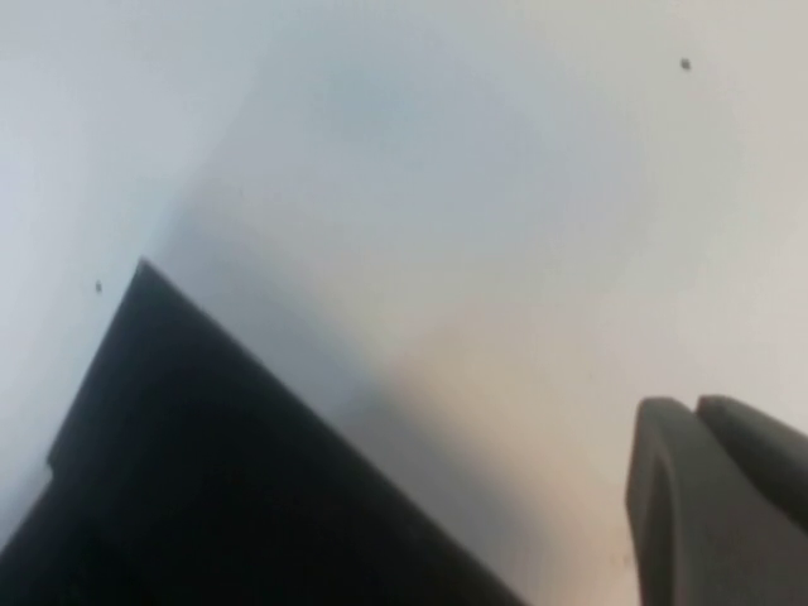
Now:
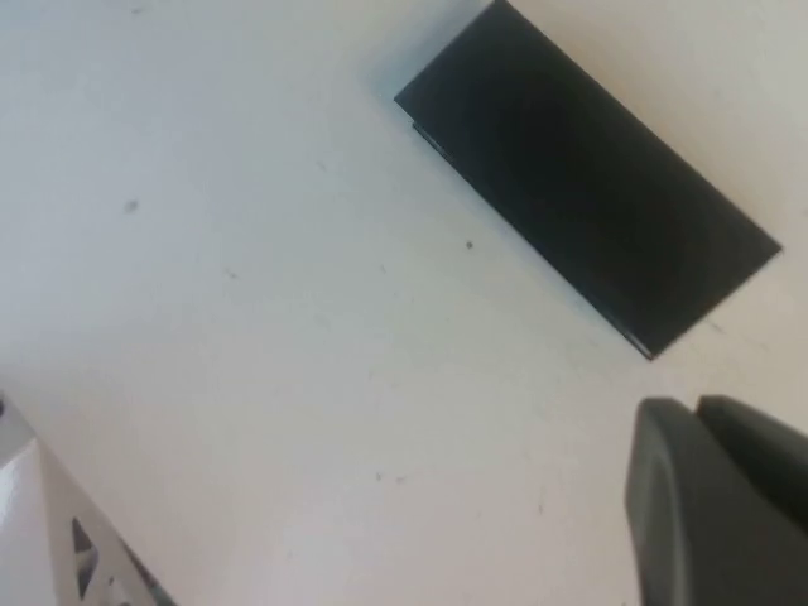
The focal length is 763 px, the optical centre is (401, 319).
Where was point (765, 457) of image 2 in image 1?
on the gripper
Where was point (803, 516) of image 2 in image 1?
on the gripper
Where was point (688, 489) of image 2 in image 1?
on the gripper
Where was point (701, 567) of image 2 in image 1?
on the gripper
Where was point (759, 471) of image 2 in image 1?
on the gripper
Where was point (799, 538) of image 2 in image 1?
on the gripper
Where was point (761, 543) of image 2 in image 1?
on the gripper
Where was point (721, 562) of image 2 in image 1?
on the gripper
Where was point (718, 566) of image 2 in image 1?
on the gripper
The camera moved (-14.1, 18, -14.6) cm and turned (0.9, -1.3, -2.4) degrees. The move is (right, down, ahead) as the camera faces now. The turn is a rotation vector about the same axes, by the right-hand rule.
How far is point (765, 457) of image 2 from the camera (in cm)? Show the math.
Same point in image 1: it moves with the camera, so can't triangulate
Depth ≈ 9.4 cm
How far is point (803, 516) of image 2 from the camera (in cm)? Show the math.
Same point in image 1: it moves with the camera, so can't triangulate
Depth ≈ 8.5 cm
